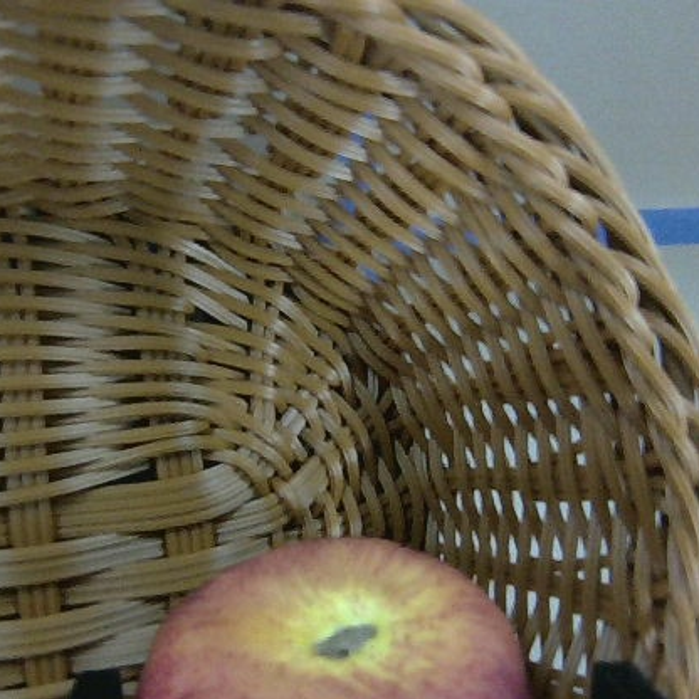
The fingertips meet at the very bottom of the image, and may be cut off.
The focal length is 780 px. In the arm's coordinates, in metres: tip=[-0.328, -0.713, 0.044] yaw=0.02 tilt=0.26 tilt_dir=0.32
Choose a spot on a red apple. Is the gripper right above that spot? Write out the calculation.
Red apple: at (336, 672)
Where the gripper would land: (351, 684)
Error right in the image: about -0.010 m
Error up in the image: about 0.012 m
Image right, in the arm's axes = (cos(yaw), sin(yaw)) = (cos(0.02), sin(0.02)) = (1.000, 0.020)
Image up, in the arm's axes = (-sin(yaw), cos(yaw)) = (-0.020, 1.000)
Move = error right * image right + error up * image up = -0.010 * (1.000, 0.020) + 0.012 * (-0.020, 1.000) = (-0.010, 0.012) m
Goal = tip + move = (-0.328, -0.713) + (-0.010, 0.012) = (-0.338, -0.701) m
Distance to move = sqrt((-0.010)^2 + 0.012^2) = 0.016 m
Lined up (within 0.02 m)? 0.016 < 0.02, so yes
